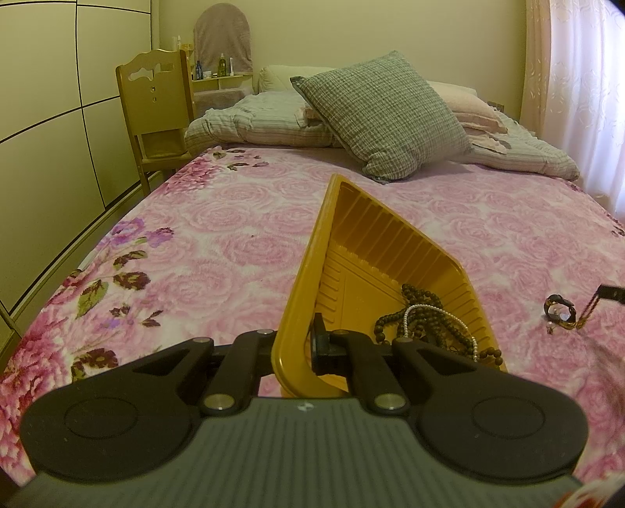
The camera is separated from the point at (132, 108) by 109.1 cm.
From where the picture was taken, the point at (97, 381) is about 5.4 cm away.
Along the camera's viewing axis, the point at (226, 215) is 52.7 cm out.
Of the point at (187, 201) and the point at (161, 16), nearest the camera position is the point at (187, 201).
Of the point at (179, 86) and the point at (484, 231), nearest the camera position is the point at (484, 231).
The distance separating the point at (97, 381) and the point at (484, 231) is roughly 62.2 cm.
